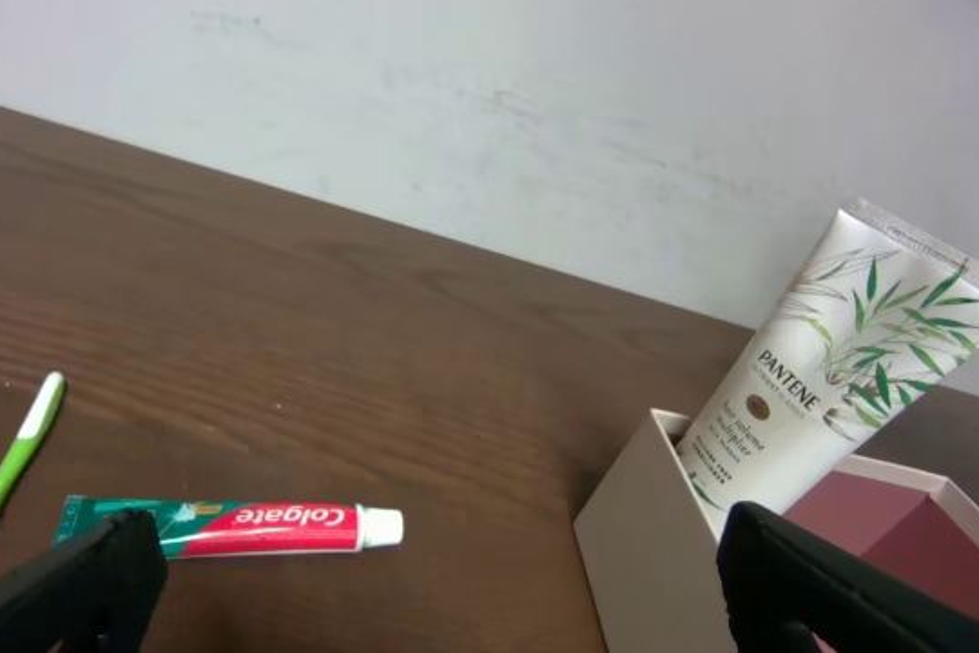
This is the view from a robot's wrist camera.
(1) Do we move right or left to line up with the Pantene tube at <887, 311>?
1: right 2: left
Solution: 1
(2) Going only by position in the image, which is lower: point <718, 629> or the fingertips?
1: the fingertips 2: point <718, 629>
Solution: 2
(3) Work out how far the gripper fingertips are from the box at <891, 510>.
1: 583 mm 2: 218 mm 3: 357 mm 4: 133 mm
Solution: 3
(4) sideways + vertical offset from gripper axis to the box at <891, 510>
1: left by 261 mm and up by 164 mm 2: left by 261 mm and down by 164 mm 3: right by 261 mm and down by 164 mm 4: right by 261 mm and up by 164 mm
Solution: 3
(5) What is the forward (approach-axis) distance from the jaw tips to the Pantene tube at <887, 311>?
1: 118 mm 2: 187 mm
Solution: 1
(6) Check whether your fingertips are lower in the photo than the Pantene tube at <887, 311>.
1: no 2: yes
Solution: 2
